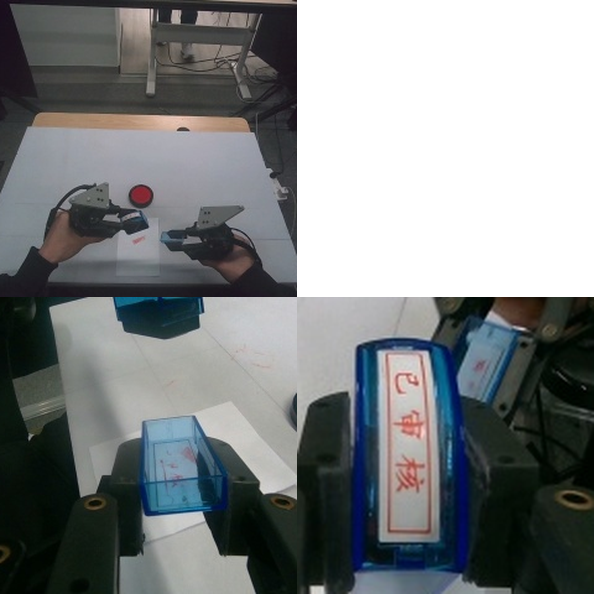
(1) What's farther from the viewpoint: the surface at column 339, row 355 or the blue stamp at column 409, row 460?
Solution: The surface at column 339, row 355
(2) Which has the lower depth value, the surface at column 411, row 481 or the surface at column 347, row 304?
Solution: The surface at column 411, row 481
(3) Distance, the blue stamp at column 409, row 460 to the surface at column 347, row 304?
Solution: 35.7 cm
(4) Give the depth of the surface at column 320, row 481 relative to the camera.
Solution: 8.3 cm
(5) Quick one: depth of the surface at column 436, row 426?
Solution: 10.0 cm
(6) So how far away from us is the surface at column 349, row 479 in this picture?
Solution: 8.8 cm
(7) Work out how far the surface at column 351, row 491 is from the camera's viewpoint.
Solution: 9.1 cm
